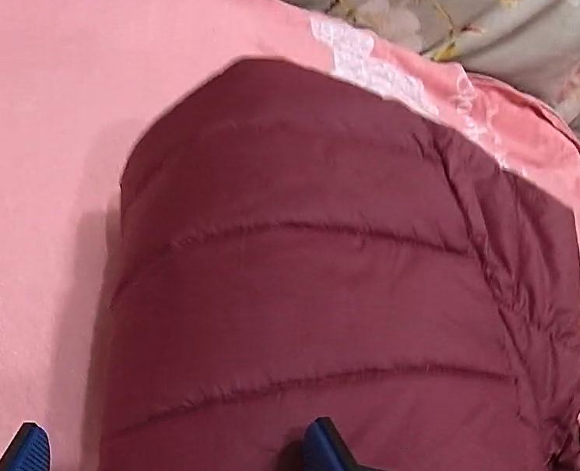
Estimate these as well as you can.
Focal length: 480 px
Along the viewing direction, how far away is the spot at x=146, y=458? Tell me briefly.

11.9 cm, roughly.

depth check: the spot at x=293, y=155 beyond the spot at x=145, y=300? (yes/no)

Yes.

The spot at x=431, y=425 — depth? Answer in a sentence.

Its depth is about 13.4 cm.

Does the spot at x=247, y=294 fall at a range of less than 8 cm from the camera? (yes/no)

No.

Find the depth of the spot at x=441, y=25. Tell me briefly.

Roughly 73.2 cm from the viewpoint.

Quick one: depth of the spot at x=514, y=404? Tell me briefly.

Looks like 15.7 cm.

